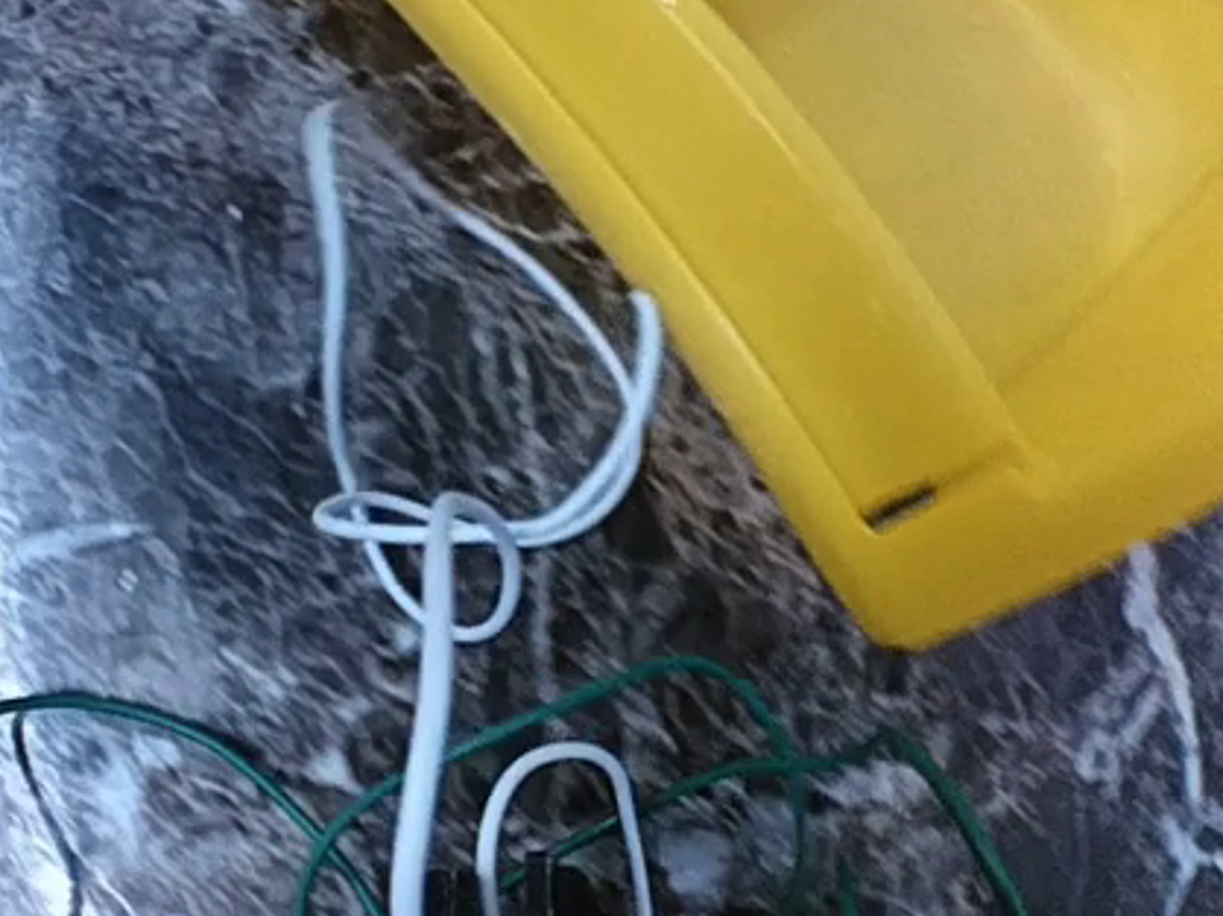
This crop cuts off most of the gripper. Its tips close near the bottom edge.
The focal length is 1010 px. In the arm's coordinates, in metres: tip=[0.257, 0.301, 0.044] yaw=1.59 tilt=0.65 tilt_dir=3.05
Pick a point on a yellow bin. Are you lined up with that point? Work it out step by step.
Yellow bin: pixel (987, 48)
Going straight down, the gripper lands at: (480, 838)
Offset right in the picture ~ 0.087 m
Offset up in the picture ~ 0.120 m
Picture right, in the arm's axes = (cos(yaw), sin(yaw)) = (cos(1.59), sin(1.59)) = (-0.019, 1.000)
Picture up, in the arm's axes = (-sin(yaw), cos(yaw)) = (-1.000, -0.019)
Move = offset right * picture right + offset up * picture up = 0.087 * (-0.019, 1.000) + 0.120 * (-1.000, -0.019) = (-0.122, 0.085) m
Goal = tip + move = (0.257, 0.301) + (-0.122, 0.085) = (0.135, 0.386) m
Distance to move = sqrt((-0.122)**2 + 0.085**2) = 0.149 m
Lined up (within 0.02 m)? 0.149 >= 0.02, so no
